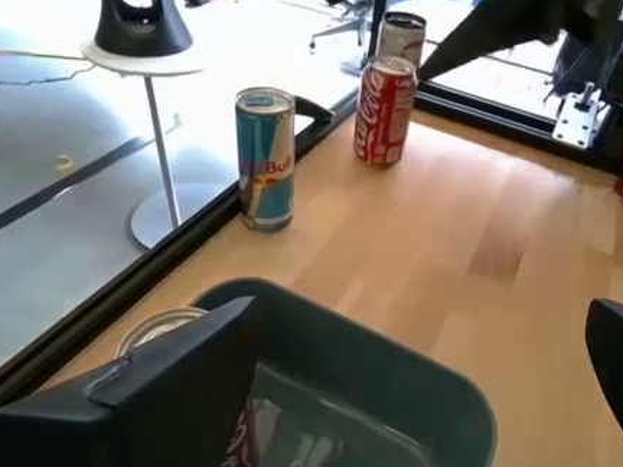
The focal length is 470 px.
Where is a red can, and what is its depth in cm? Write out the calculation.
Location: (387, 81)
Edges: (375, 163), (393, 57)
Apparent size = √((393 − 375)² + (163 − 57)²) = 108 px
True size ≈ 12.6 cm
Distance from the camera = focal length × true size / apparent size = 470 × 12.6 / 108 = 54.8 cm
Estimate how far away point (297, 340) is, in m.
0.341
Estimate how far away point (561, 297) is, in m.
0.462
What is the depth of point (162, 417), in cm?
6.8
